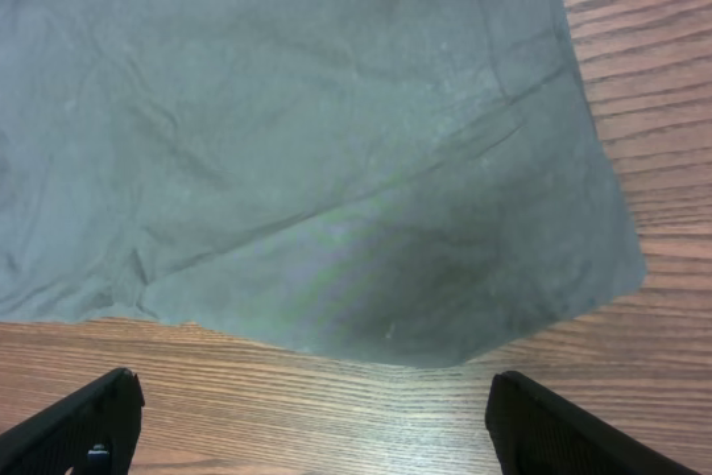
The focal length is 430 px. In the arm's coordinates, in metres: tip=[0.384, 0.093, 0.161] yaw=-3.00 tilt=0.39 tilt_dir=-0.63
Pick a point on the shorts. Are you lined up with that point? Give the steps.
Shorts: pixel (290, 172)
Spot straight below the gripper: (395, 250)
Offset right in the picture ≈ -0.066 m
Offset up in the picture ≈ 0.046 m
Picture right, in the arm's axes = (cos(yaw), sin(yaw)) = (cos(-3.00), sin(-3.00)) = (-0.990, -0.141)
Picture up, in the arm's axes = (-sin(yaw), cos(yaw)) = (0.141, -0.990)
Move = offset right · picture right + offset up · picture up = -0.066 · (-0.990, -0.141) + 0.046 · (0.141, -0.990) = (0.072, -0.036) m
Target = tip + move = (0.384, 0.093) + (0.072, -0.036) = (0.456, 0.057) m
Distance to move = √(0.072² + (-0.036)²) = 0.080 m
Lined up (within 0.02 m)? 0.080 ≥ 0.02, so no
